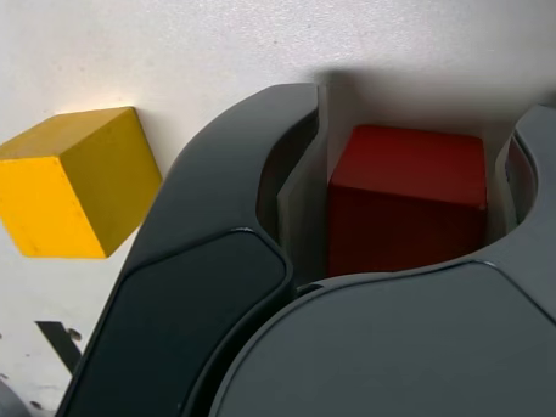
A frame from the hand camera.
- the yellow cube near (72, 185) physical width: 5.6 cm
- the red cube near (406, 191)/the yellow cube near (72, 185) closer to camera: the red cube
